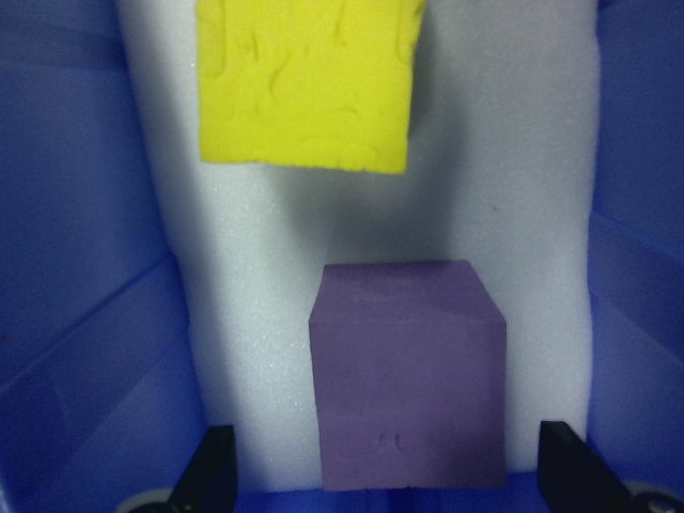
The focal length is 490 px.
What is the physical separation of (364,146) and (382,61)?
0.073 feet

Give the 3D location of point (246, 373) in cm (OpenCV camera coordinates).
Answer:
(-4.5, 5.3, 22.4)

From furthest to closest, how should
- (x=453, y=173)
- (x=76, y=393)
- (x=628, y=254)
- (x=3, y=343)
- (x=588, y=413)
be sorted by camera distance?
(x=588, y=413), (x=453, y=173), (x=628, y=254), (x=76, y=393), (x=3, y=343)

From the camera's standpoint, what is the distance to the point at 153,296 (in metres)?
0.191

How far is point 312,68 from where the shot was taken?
0.131m

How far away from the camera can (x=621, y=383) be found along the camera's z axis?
0.188 metres

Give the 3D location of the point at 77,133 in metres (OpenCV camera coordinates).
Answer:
(-0.086, -0.040, 0.158)

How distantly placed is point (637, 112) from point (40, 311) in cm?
18.9

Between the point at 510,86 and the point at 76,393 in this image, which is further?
the point at 510,86

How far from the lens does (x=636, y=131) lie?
160mm

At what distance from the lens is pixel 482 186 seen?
0.196 m

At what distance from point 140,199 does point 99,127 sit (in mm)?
31

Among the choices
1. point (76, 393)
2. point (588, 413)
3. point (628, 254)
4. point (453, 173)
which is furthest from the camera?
point (588, 413)

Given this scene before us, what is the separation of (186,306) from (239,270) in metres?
0.030

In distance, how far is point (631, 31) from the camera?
158 millimetres

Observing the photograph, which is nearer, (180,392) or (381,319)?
(381,319)

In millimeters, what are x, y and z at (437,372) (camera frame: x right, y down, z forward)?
(28, 36, 153)

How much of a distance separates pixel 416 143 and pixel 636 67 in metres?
0.076

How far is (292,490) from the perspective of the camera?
0.242m

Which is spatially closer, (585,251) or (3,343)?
(3,343)

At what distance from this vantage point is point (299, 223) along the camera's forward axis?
20.4 centimetres

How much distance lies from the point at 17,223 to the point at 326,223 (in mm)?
108

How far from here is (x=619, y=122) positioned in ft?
0.558
